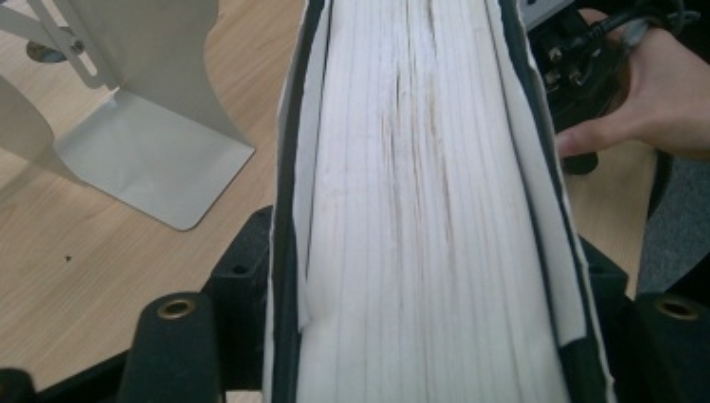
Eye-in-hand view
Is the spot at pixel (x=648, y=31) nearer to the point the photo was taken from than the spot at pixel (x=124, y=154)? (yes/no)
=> Yes.
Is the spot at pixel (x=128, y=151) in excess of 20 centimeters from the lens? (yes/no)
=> Yes.
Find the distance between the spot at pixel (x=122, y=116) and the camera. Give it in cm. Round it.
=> 33 centimeters.
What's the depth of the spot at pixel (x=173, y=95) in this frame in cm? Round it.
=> 31 centimeters.
